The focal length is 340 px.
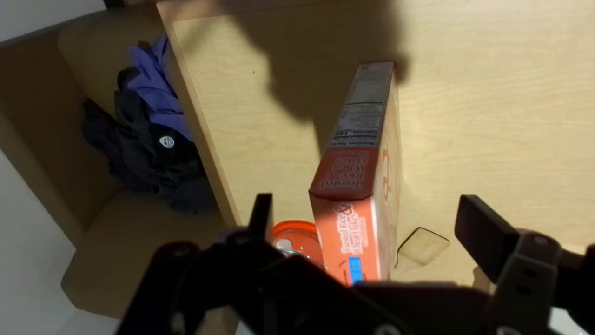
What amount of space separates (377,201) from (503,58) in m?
0.29

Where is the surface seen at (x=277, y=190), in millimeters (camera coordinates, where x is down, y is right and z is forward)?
(41, -45, 646)

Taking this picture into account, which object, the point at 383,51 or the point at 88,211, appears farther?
the point at 88,211

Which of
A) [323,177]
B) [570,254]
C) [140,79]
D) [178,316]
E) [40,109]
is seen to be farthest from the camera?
[40,109]

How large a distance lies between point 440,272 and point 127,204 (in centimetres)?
100.2

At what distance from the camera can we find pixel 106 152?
111.0 cm

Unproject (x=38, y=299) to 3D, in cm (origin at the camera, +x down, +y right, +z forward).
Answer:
(41.1, -82.2, 107.0)

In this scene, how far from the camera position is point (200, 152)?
2.320 feet

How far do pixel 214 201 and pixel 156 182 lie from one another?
0.593 ft

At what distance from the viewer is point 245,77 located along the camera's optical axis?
520 mm

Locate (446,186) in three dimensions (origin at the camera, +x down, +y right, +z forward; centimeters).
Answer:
(2.8, 22.9, 53.5)

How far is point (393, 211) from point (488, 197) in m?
0.26

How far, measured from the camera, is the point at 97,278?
1.02m

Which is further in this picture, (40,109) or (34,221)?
(34,221)

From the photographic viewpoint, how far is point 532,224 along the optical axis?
1.746 ft

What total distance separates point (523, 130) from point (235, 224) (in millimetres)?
559

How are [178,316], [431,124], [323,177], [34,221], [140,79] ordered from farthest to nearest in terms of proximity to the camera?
[34,221], [140,79], [431,124], [323,177], [178,316]

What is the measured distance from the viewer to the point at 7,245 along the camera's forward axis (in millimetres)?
994

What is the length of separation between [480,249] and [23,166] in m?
1.23

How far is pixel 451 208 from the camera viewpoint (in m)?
0.56

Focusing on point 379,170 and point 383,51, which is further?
point 383,51

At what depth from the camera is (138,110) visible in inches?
34.55

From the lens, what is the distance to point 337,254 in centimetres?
28.3
